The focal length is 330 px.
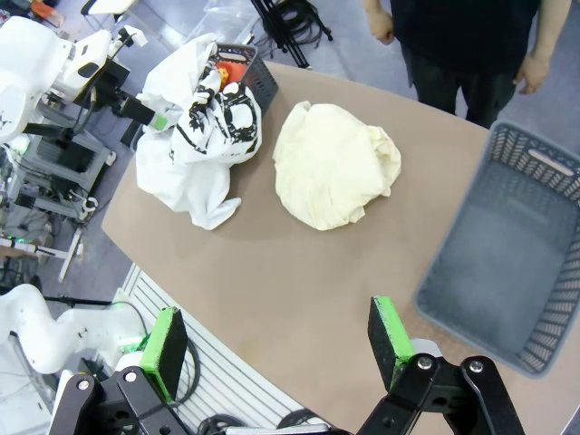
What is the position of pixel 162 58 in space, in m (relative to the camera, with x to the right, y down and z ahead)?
(-1.066, -1.390, 2.361)

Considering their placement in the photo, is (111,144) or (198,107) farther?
(111,144)

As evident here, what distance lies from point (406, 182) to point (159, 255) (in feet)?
1.862

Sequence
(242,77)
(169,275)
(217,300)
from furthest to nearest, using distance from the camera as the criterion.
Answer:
(169,275), (217,300), (242,77)

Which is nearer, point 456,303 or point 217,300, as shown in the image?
point 456,303

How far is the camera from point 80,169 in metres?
2.161

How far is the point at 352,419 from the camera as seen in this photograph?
1.639 feet

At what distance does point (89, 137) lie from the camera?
87.86 inches

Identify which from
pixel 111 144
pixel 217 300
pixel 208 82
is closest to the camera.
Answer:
pixel 208 82

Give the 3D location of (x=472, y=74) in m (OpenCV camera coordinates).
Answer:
(0.425, -0.352, 0.632)

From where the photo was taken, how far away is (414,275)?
0.513 meters

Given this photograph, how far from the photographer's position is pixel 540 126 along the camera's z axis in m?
1.191

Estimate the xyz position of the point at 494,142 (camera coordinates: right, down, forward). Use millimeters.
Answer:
(309, -125, 424)

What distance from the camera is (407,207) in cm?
54.1

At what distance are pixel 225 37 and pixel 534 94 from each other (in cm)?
200.9

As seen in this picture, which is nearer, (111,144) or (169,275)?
(169,275)

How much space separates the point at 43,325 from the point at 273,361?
1.778 feet

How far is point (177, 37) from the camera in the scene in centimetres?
232.0

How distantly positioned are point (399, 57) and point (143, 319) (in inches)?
66.74

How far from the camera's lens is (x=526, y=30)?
457 mm

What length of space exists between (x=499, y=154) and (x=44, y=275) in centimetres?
335.2

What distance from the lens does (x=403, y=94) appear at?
1.496 meters

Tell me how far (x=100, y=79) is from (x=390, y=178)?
494mm
